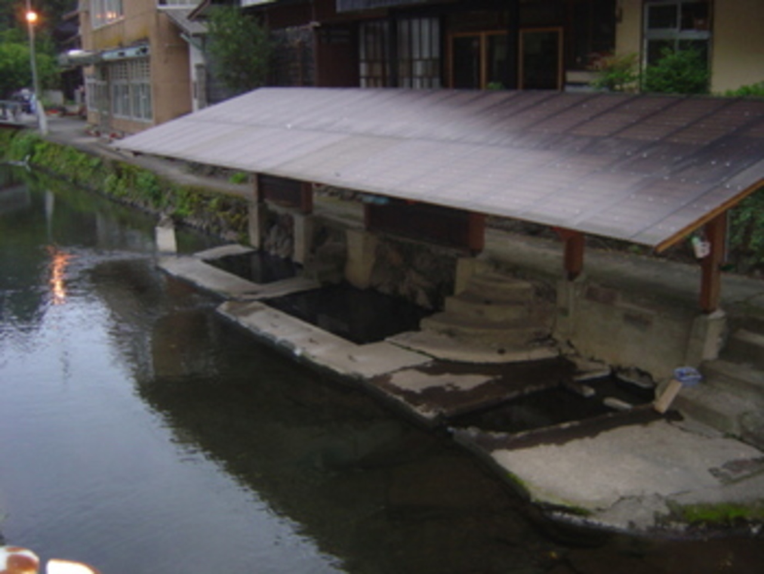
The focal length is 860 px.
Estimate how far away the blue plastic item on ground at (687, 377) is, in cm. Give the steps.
Endpoints: (673, 376), (701, 376)
True size: about 35.7 cm
Size in the image = 701 - 673 = 28 px
Distance = focal length * true size / size in the image = 860 * 35.7 / 28 = 1096.5 cm
